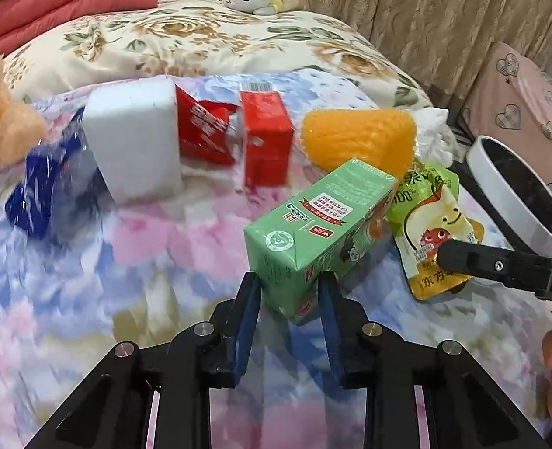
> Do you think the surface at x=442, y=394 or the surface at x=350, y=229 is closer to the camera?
the surface at x=442, y=394
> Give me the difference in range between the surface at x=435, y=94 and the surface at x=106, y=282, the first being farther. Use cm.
130.1 centimeters
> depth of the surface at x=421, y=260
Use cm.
14.7 centimeters
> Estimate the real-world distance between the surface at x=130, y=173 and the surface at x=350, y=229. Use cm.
12.0 centimeters
